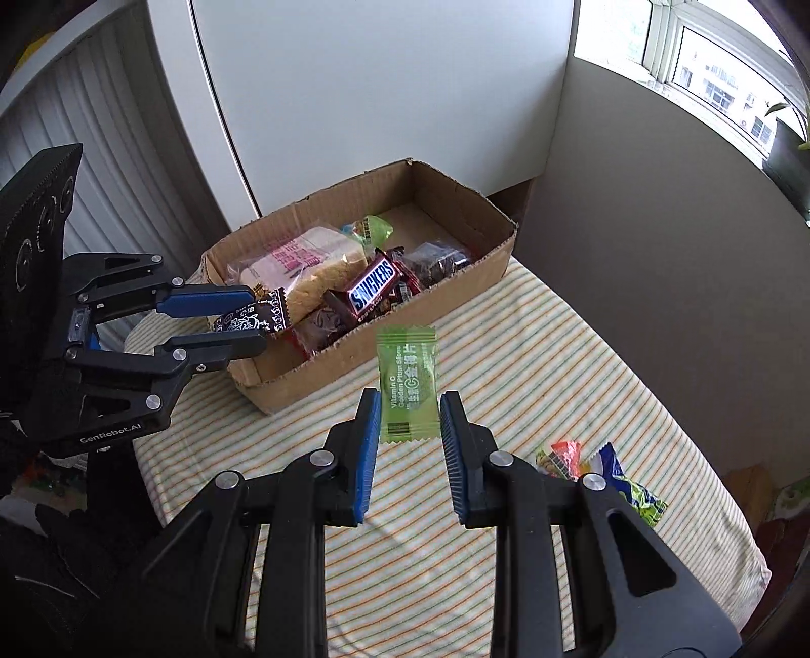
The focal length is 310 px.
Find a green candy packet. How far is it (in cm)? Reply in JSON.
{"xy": [406, 350], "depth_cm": 12.6}
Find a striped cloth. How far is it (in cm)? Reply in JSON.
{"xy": [409, 579], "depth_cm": 15.8}
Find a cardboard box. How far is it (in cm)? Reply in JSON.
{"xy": [426, 206], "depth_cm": 34.5}
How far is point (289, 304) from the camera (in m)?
0.232
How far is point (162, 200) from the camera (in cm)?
32.9
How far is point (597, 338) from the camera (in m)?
0.255
